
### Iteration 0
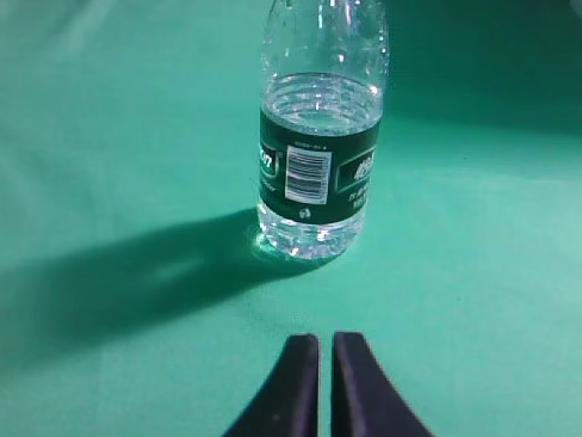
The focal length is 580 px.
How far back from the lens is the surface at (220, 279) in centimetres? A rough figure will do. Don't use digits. thirty centimetres

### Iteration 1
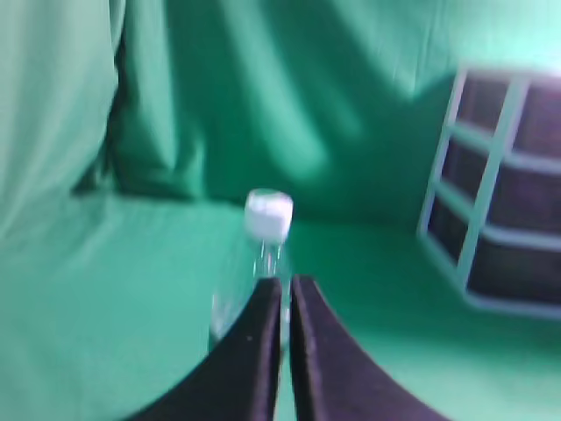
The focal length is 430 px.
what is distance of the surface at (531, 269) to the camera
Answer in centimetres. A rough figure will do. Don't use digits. fifty-six centimetres
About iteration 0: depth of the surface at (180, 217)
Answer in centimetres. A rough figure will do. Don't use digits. thirty-four centimetres

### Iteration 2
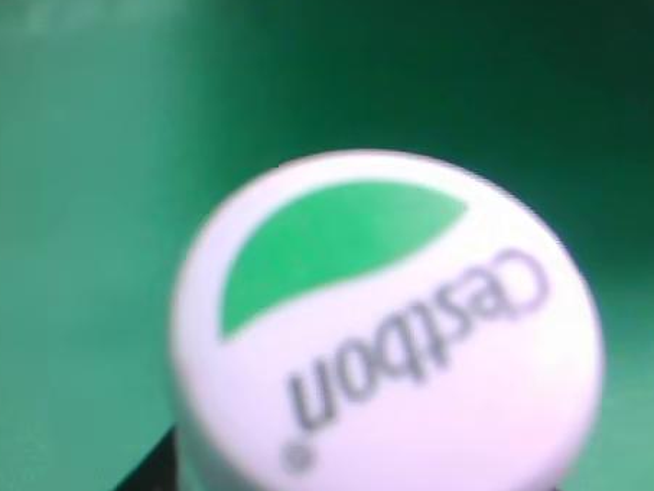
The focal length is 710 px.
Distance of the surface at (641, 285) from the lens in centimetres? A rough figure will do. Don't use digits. thirty-two centimetres

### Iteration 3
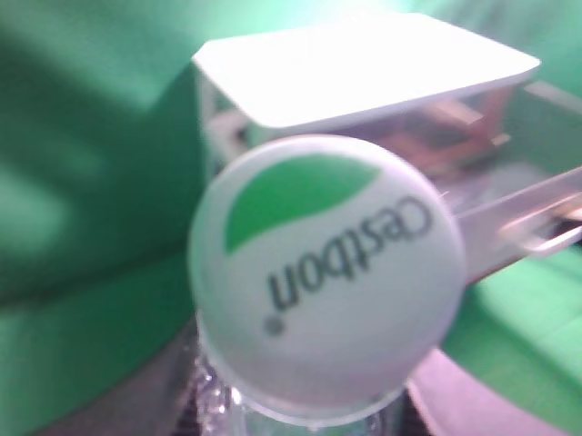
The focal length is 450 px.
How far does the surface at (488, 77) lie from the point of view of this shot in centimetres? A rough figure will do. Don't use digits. forty-eight centimetres
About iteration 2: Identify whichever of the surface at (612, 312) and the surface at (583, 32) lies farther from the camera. the surface at (583, 32)
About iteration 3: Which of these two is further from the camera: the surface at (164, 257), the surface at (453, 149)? the surface at (164, 257)
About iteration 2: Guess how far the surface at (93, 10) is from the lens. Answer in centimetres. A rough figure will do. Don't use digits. forty-eight centimetres
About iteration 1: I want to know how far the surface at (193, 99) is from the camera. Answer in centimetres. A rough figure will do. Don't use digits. seventy centimetres
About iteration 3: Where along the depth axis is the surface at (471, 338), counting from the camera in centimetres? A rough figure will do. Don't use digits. fifty-six centimetres
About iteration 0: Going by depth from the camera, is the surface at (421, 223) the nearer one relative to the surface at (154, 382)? no
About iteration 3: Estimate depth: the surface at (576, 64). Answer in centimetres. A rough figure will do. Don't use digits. sixty-nine centimetres
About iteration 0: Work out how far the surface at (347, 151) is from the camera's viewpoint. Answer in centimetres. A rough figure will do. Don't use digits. twenty-seven centimetres
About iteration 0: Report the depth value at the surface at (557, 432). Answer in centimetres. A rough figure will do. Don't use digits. twenty-four centimetres
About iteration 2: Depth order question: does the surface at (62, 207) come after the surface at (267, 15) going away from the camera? no
